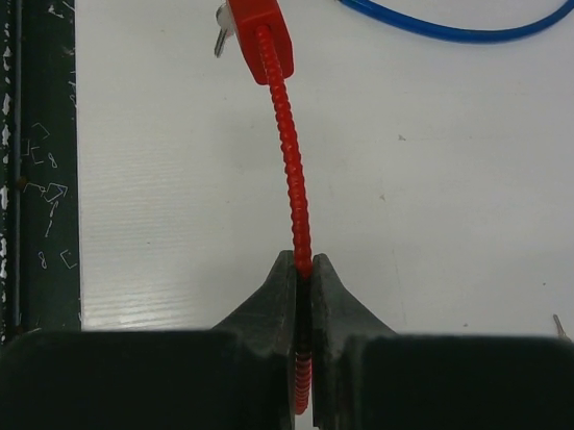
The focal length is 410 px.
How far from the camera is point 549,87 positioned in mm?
418

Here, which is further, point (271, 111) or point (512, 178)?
point (512, 178)

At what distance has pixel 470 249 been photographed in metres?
0.355

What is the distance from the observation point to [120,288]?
291 millimetres

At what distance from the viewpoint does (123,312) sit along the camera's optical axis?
0.945ft

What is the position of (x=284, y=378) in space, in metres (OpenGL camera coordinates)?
(0.000, -0.019, -0.048)

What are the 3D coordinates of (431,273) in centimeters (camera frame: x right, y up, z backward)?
(12.4, -5.0, -34.2)

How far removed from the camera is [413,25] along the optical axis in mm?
388

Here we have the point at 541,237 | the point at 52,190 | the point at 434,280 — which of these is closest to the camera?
the point at 52,190

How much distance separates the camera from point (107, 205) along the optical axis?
0.991ft

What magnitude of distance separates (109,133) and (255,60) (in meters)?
0.195

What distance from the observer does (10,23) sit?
0.319 metres

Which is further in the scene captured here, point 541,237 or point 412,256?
point 541,237

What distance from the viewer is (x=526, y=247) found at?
0.367 m

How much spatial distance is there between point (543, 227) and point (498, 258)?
6.3cm

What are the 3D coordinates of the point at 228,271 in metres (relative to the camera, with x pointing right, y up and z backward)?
(-0.043, -0.042, -0.309)

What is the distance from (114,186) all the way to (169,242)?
58 mm

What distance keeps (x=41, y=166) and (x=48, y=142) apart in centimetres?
2.0

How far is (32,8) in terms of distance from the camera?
0.338 metres

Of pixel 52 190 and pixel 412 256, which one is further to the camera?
pixel 412 256

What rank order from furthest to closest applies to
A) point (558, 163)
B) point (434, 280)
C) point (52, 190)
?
1. point (558, 163)
2. point (434, 280)
3. point (52, 190)

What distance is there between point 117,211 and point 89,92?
0.097 metres

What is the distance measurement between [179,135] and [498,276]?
0.981 ft
